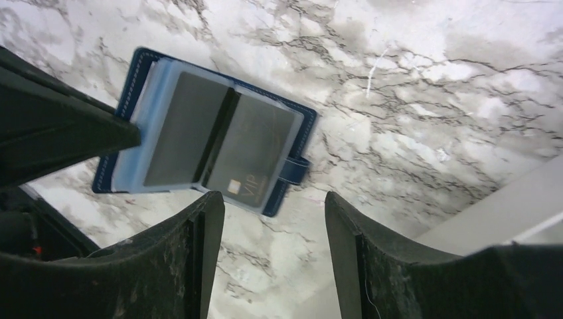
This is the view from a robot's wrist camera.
1. Measure the dark card at [261, 131] for me, longest side.
1. 2 cm 2. 8 cm 3. 5 cm 4. 3 cm
2.
2. Let's figure out how wide the dark card at [261, 131] is.
1. 3 cm 2. 2 cm 3. 5 cm 4. 1 cm
3.
3. depth from camera for the dark card at [261, 131]
1. 23 cm 2. 47 cm
1.
4. How far is the card holder at [178, 169] from me, looking through this camera?
1. 22 cm 2. 44 cm
1.
